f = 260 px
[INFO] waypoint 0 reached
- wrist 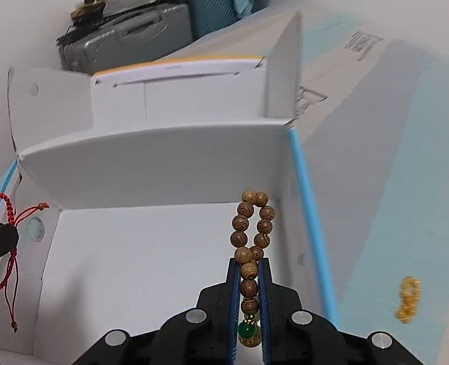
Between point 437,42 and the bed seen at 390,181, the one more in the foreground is the bed seen at 390,181.
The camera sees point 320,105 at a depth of 19.0 inches.
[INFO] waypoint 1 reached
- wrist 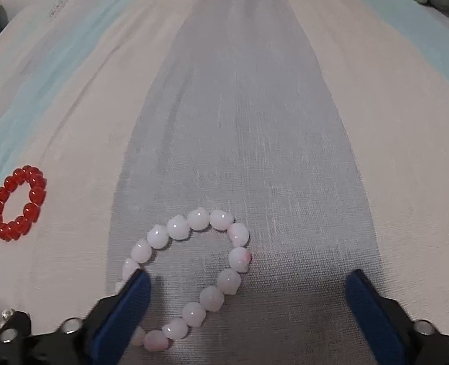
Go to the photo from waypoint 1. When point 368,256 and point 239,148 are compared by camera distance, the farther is point 239,148.
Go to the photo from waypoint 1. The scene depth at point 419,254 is 4.2 inches.
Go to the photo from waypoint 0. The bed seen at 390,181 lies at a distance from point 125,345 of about 15.6 inches.
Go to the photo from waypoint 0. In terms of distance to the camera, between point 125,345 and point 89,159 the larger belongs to point 89,159.
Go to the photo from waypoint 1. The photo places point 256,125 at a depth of 6.6 inches.
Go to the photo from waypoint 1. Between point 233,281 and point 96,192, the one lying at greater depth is point 96,192.
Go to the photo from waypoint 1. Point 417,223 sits 4.5 inches from the camera.
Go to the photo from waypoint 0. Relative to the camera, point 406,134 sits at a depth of 16.4 inches.
